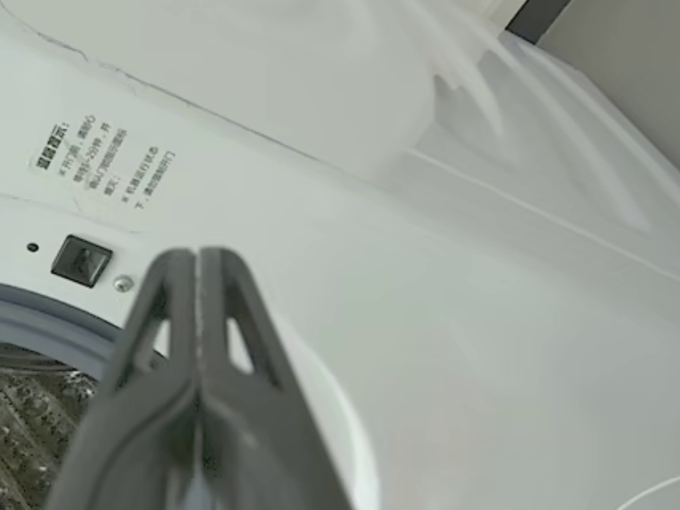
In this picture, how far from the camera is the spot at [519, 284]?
369 mm
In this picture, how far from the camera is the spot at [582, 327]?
393 mm
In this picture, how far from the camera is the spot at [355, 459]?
423 mm
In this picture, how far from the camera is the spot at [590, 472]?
469 mm
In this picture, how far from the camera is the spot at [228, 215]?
316 mm
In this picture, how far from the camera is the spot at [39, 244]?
333 mm
